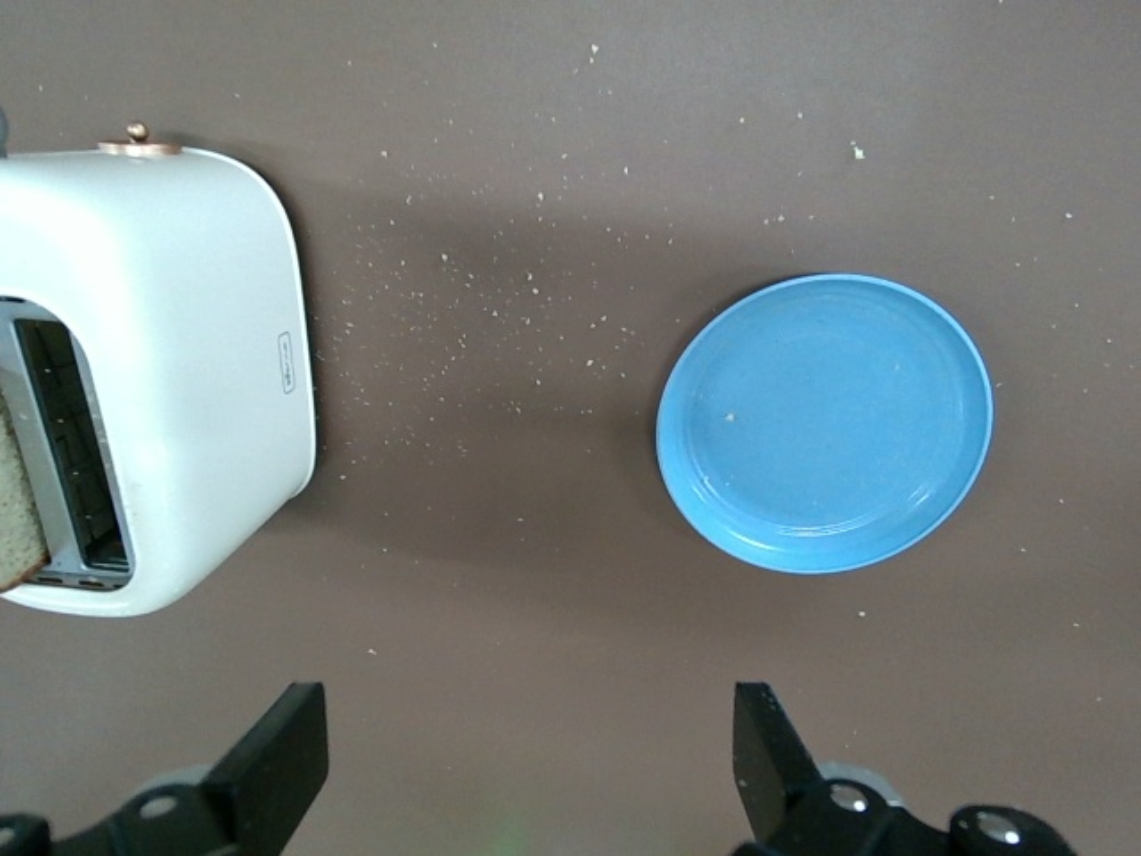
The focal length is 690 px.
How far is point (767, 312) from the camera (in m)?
0.405
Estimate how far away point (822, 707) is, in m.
0.534
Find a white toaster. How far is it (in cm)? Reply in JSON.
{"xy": [180, 357], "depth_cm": 31.8}
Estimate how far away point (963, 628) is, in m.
0.493
